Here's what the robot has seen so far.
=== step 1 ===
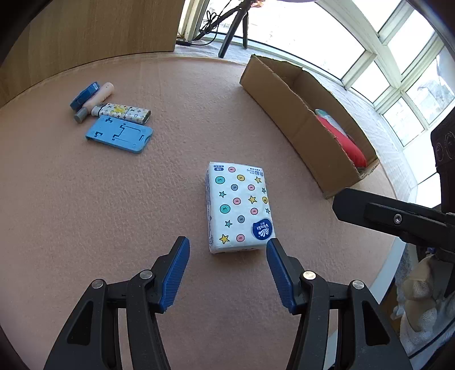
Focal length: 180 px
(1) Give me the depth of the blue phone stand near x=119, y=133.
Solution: Close to 6.2 inches.
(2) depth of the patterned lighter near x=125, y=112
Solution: It's roughly 6.5 inches from the lens.
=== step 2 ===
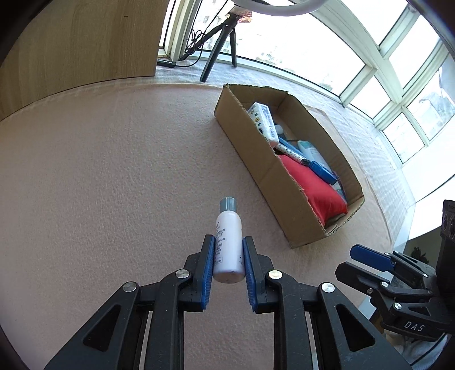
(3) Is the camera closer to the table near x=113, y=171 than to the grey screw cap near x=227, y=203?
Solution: nope
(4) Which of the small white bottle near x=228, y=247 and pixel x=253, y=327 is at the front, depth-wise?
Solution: Looks like the small white bottle near x=228, y=247.
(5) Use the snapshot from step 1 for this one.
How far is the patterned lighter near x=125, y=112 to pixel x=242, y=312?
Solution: About 9.7 inches, straight-line.
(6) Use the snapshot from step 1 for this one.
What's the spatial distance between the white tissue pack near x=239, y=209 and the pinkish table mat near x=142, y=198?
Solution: They're about 3.4 inches apart.
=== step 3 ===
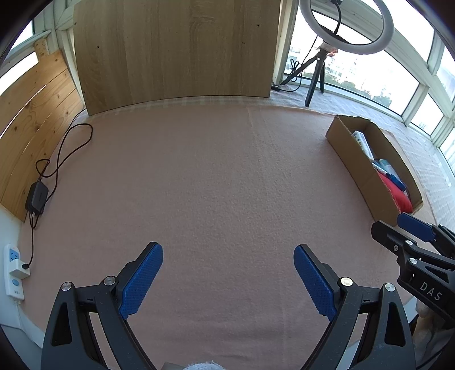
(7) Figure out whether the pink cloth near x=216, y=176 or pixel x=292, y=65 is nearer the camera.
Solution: The pink cloth near x=216, y=176, I think.
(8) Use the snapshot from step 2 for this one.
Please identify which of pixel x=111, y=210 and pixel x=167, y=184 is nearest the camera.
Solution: Pixel x=111, y=210 is in front.
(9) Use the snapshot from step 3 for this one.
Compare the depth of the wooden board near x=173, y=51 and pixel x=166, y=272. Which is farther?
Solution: The more distant is the wooden board near x=173, y=51.
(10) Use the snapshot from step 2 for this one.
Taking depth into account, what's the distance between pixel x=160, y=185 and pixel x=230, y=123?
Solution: It's about 5.5 inches.
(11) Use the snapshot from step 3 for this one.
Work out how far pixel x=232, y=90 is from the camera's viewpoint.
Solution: 16.1 inches from the camera.
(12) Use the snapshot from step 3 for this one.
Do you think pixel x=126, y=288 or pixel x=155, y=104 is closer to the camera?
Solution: Pixel x=126, y=288, by the look of it.
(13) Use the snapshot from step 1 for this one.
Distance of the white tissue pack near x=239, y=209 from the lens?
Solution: About 5.5 inches from the camera.
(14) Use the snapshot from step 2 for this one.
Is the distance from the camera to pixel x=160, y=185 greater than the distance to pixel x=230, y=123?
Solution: nope
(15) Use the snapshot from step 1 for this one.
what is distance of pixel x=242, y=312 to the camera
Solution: I'd estimate 5.1 inches.
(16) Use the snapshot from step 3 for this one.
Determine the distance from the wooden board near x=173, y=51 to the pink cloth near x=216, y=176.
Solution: I'd say 13.4 inches.
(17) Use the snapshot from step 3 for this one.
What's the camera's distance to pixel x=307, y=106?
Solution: I'd say 16.7 inches.
